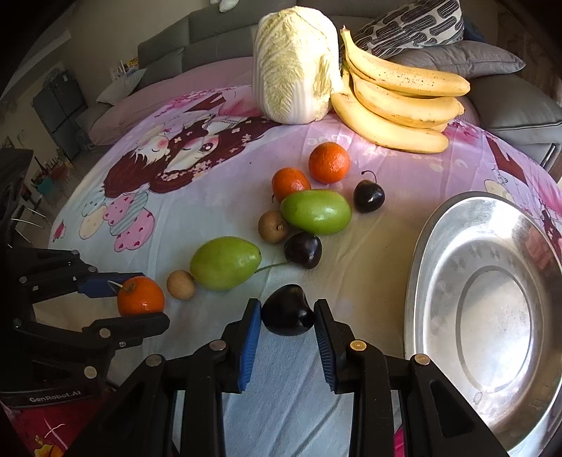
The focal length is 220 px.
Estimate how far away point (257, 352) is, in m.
0.13
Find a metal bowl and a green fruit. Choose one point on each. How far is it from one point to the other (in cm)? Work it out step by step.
Metal bowl: pixel (457, 283), depth ≈ 13.1 cm
Green fruit: pixel (225, 261), depth ≈ 14.2 cm
Offset in the image plane ≈ 18.0 cm
Depth offset = 14.2 - 13.1 = 1.1 cm
Total distance = √(offset in the image plane² + depth offset²) = √(18.0² + 1.1²) = 18.0 cm
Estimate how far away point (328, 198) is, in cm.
15.4
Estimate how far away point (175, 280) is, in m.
0.15
